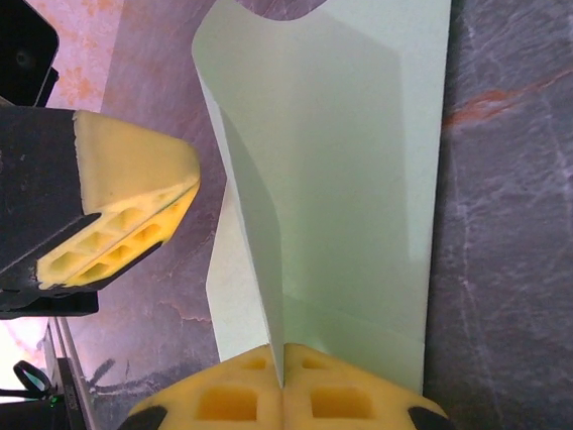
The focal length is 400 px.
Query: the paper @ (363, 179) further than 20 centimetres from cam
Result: No
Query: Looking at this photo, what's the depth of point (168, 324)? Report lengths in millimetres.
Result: 197 millimetres
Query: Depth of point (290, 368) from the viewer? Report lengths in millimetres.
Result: 77 millimetres
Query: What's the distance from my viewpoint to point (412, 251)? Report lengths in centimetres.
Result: 9 centimetres
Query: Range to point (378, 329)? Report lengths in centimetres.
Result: 9 centimetres
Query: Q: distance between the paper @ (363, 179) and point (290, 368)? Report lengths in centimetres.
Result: 5 centimetres
